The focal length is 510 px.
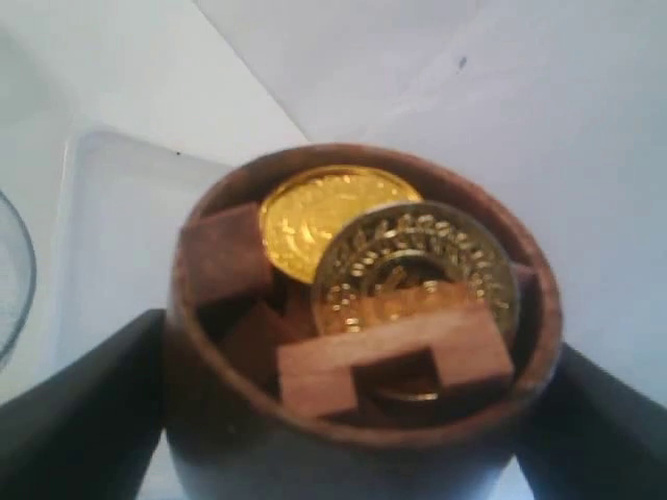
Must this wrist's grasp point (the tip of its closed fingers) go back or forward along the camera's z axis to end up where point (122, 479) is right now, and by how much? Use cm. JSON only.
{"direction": "back", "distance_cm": 2.8}

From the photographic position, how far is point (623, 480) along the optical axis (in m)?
0.070

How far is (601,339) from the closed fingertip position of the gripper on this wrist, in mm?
431

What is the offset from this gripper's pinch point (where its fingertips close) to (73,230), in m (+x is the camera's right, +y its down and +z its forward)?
(-0.162, -0.032, 0.200)

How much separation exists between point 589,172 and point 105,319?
38.1 cm

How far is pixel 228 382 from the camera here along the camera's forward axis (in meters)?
0.072

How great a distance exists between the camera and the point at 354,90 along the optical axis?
49.8 cm

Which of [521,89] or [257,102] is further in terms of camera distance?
[257,102]

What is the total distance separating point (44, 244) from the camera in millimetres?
313

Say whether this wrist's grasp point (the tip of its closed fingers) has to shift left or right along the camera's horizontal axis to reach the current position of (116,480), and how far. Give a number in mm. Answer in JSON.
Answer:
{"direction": "left", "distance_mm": 39}

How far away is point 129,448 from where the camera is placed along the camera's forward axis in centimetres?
9.4

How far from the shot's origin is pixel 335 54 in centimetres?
49.5

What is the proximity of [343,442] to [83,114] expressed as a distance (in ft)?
1.245

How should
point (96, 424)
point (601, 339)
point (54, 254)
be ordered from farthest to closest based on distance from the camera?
1. point (601, 339)
2. point (54, 254)
3. point (96, 424)

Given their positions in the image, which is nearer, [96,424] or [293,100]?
[96,424]

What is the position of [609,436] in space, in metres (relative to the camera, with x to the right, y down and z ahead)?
(0.039, 0.030, 0.074)

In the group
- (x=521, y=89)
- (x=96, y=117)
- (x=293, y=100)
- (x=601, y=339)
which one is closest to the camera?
(x=96, y=117)

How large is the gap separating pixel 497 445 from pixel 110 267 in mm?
304

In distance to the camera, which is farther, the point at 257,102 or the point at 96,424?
the point at 257,102

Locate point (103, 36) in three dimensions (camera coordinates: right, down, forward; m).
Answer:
(-0.191, -0.160, 0.434)

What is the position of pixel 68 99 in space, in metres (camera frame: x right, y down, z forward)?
(-0.193, -0.094, 0.379)

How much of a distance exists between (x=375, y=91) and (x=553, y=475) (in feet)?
1.424

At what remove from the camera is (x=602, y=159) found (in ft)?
1.378

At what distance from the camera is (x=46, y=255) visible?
310 mm

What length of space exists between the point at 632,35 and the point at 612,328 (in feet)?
0.809

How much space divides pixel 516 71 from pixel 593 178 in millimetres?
109

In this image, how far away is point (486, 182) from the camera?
1.545 ft
